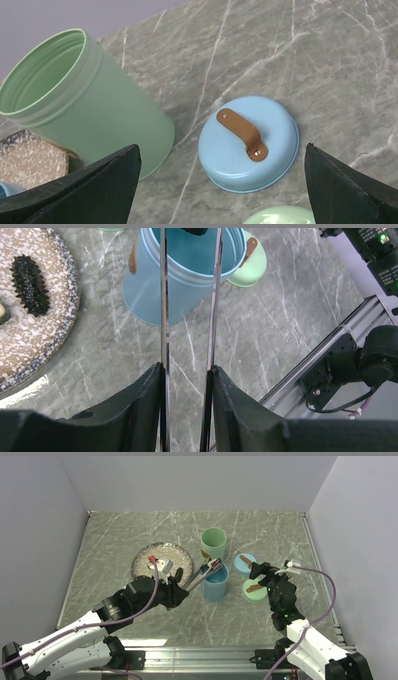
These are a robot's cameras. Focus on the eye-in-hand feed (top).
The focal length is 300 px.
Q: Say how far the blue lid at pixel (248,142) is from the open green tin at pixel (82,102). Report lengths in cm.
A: 15.6 centimetres
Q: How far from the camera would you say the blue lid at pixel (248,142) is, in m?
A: 0.283 metres
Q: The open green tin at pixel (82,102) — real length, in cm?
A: 18.4 centimetres
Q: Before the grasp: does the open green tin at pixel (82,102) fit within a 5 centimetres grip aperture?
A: No
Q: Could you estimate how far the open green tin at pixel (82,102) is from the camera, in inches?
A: 10.5 inches
